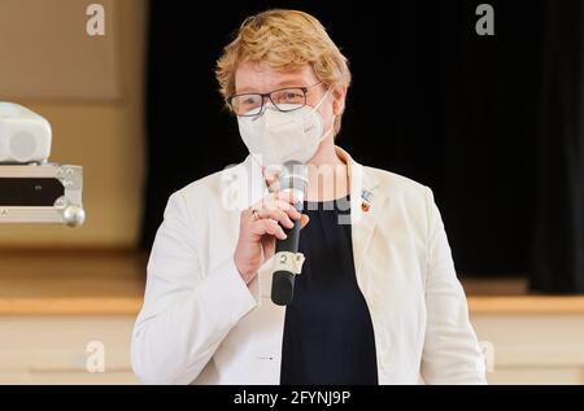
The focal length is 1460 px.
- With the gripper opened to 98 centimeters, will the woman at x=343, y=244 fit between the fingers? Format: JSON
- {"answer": true}
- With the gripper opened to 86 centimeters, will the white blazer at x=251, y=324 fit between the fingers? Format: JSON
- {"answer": true}
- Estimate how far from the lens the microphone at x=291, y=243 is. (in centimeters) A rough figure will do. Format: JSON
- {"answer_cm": 223}
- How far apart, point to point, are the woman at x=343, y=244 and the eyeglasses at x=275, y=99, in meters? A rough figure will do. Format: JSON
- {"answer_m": 0.27}
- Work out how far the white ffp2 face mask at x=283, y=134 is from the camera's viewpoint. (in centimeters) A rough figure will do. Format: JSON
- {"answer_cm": 242}
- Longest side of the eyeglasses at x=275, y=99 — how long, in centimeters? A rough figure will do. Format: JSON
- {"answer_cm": 15}
